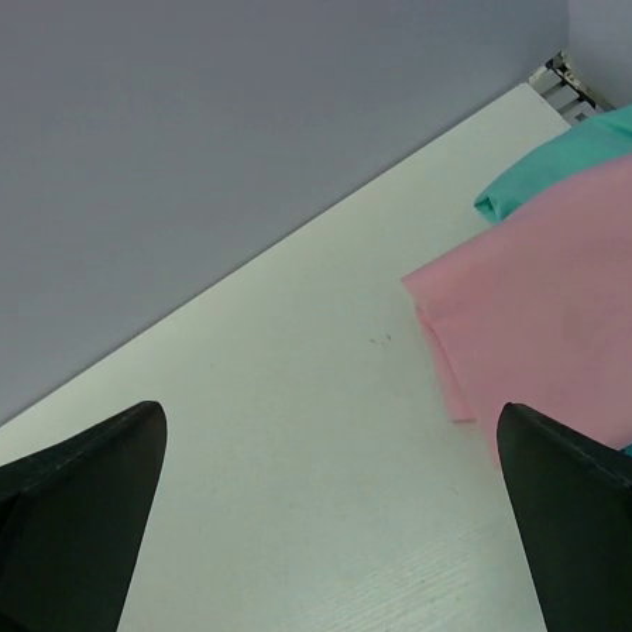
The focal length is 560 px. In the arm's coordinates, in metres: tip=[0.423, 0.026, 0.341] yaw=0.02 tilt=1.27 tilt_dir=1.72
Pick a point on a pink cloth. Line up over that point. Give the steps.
Pink cloth: pixel (618, 309)
Spot straight below the gripper: (492, 507)
Error right in the picture ≈ 0.111 m
Error up in the picture ≈ 0.129 m
Picture right, in the arm's axes = (cos(yaw), sin(yaw)) = (cos(0.02), sin(0.02)) = (1.000, 0.020)
Picture up, in the arm's axes = (-sin(yaw), cos(yaw)) = (-0.020, 1.000)
Move = error right × picture right + error up × picture up = 0.111 × (1.000, 0.020) + 0.129 × (-0.020, 1.000) = (0.108, 0.131) m
New position = tip + move = (0.423, 0.026) + (0.108, 0.131) = (0.531, 0.157) m
Length of the move = √(0.108² + 0.131²) = 0.170 m
Already lined up (within 0.02 m)? 0.170 ≥ 0.02, so no
